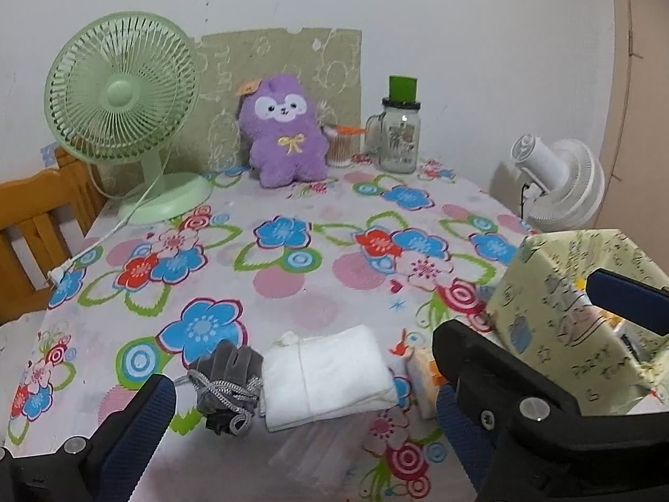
(1) Pushing the purple plush toy over toward the green desk fan: left or right, camera view?
A) right B) left
Solution: B) left
(2) Which half of the photo, right or left, would you crop off to get rid of the green desk fan?
A) left B) right
Solution: A) left
(3) If both were moved onto an empty tray, which would take up more of its surface, the purple plush toy or the white cloth near <319, 377>?
A) the white cloth B) the purple plush toy
Solution: B) the purple plush toy
(4) If this photo were mirrored horizontally, would the purple plush toy appear to the right or left of the green lid?
A) right B) left
Solution: A) right
(5) Lit by the same flash from equal distance, which of the white cloth near <319, 377> or the purple plush toy would block less of the light?
A) the purple plush toy B) the white cloth
Solution: B) the white cloth
(6) If a ripple spread out evenly in all directions from the camera, which object would it pass second, the green desk fan or the purple plush toy?
A) the green desk fan B) the purple plush toy
Solution: B) the purple plush toy
